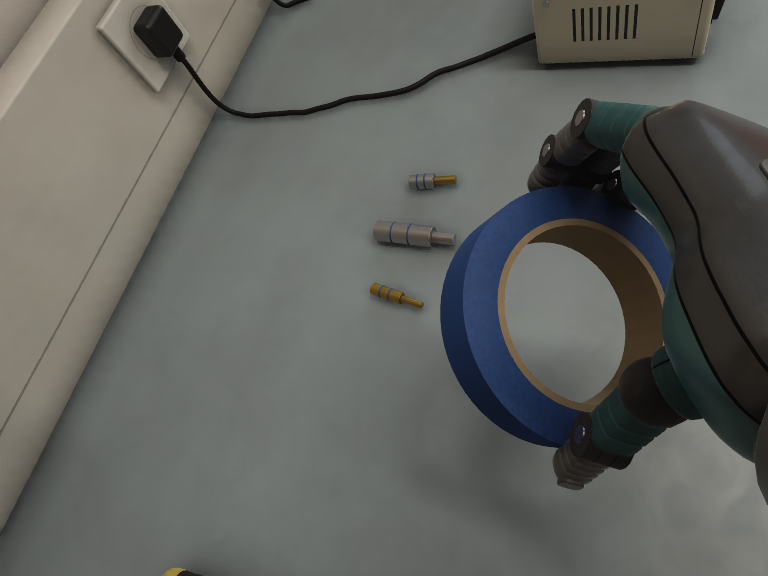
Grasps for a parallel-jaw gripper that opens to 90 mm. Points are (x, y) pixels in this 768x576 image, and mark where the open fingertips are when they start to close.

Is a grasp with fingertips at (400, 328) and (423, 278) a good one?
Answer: Yes

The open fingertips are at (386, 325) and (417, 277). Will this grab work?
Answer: Yes

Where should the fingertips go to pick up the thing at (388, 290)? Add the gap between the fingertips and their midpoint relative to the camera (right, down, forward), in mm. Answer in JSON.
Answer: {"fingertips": [[390, 315], [406, 282]], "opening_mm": 33, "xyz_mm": [12, 9, 470]}

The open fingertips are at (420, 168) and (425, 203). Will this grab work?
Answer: Yes

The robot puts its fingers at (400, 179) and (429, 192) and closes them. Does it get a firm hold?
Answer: No

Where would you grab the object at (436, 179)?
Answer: [[431, 199], [436, 169]]

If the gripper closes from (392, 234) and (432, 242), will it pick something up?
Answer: No

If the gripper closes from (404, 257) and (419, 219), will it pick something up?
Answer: Yes

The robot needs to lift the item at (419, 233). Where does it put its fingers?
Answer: [[409, 257], [422, 219]]

